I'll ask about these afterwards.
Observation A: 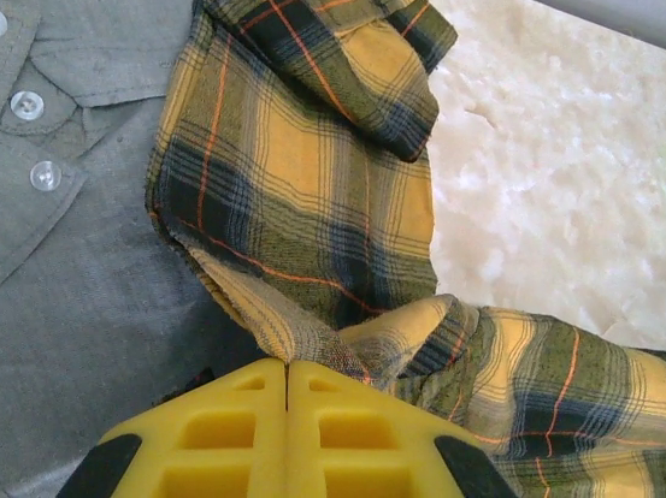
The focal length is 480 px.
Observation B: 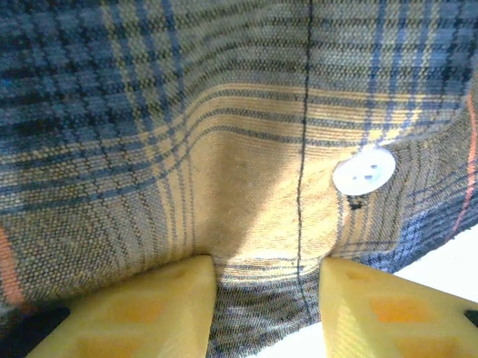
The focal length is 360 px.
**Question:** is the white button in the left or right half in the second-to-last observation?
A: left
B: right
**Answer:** A

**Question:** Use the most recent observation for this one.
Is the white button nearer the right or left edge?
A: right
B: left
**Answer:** A

